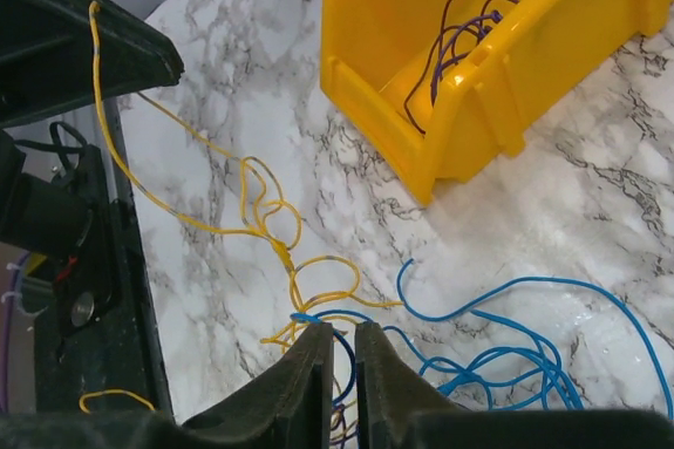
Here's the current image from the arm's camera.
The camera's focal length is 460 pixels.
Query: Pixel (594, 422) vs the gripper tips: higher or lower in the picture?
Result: Pixel (594, 422) is lower in the picture.
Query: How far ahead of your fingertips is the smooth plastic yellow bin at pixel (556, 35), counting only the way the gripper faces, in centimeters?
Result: About 13.0 cm, forward only.
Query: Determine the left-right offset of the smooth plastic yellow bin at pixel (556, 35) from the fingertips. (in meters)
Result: Roughly 0.093 m right.
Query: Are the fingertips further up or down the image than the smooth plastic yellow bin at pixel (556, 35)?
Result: In the image, the fingertips appear further down.
